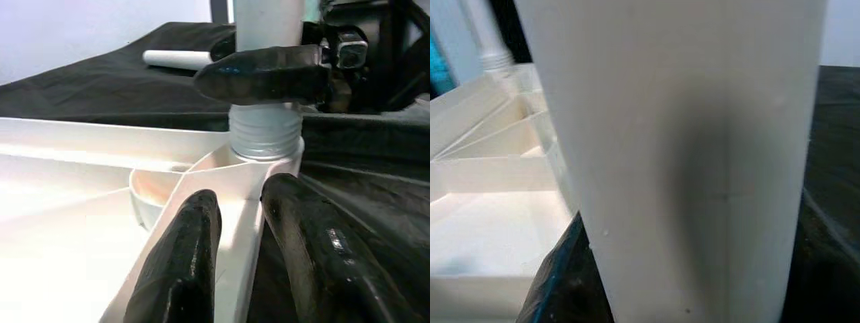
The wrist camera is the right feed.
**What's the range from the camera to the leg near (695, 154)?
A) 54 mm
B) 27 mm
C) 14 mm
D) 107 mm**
A

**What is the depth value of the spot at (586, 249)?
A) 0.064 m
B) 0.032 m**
A

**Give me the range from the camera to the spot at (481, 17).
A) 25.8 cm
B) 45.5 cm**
B

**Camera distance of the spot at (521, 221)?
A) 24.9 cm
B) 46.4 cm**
A

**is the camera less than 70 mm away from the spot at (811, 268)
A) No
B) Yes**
B

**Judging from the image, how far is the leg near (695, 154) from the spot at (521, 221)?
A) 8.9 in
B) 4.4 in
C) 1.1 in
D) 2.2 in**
A

